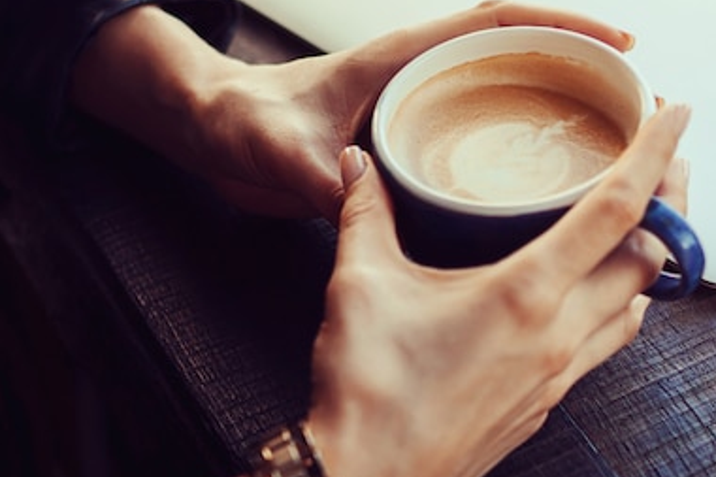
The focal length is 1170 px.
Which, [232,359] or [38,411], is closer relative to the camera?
[232,359]

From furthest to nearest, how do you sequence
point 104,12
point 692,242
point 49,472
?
point 49,472
point 104,12
point 692,242

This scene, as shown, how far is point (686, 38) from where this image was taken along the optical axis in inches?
30.6

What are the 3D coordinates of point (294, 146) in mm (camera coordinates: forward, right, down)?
(710, -38, -56)

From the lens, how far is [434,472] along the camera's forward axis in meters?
0.56

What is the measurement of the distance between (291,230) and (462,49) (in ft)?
0.60

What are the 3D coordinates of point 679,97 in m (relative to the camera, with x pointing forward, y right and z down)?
(0.75, 0.21, -0.09)

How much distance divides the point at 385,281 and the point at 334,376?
0.17ft

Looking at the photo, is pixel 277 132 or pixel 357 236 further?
pixel 277 132

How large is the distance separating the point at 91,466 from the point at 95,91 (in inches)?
14.7

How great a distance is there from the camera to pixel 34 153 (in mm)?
862

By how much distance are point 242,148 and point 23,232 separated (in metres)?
0.27

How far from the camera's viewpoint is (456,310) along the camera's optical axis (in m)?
0.56

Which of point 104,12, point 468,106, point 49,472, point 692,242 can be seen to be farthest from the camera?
point 49,472

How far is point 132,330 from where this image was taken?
29.7 inches

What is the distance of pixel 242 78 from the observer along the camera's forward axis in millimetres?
785

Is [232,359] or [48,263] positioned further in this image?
[48,263]

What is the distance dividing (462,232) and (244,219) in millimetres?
243

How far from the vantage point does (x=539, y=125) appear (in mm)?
641

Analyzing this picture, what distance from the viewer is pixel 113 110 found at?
0.84 m

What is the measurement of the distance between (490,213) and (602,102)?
0.12 m

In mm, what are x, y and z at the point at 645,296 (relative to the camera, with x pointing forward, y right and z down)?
(634, 157, 32)

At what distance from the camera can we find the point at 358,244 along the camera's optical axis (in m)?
0.58
